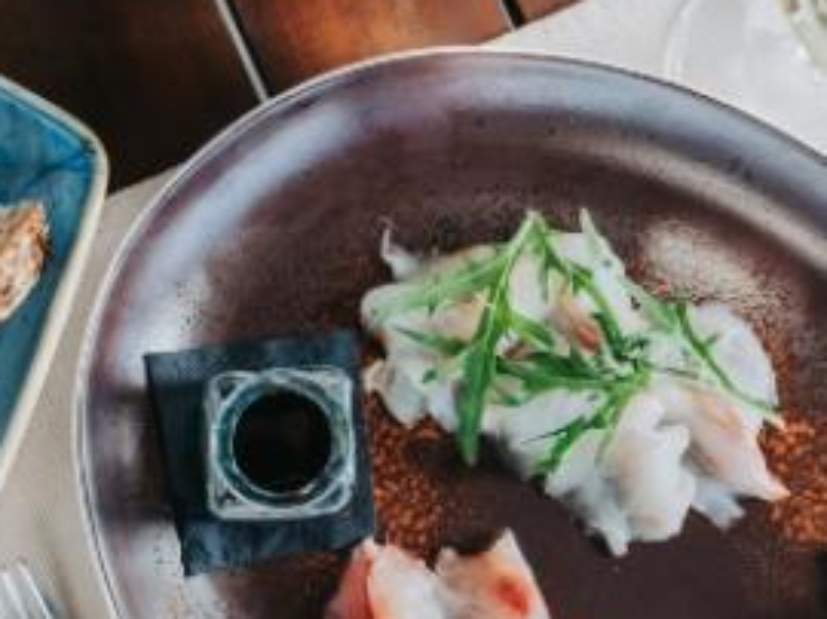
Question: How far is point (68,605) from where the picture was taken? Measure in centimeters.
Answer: 66.5

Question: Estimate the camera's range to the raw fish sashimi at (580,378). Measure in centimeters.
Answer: 64.9

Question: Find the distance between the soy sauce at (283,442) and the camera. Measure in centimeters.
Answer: 64.3

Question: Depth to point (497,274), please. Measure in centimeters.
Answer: 65.0

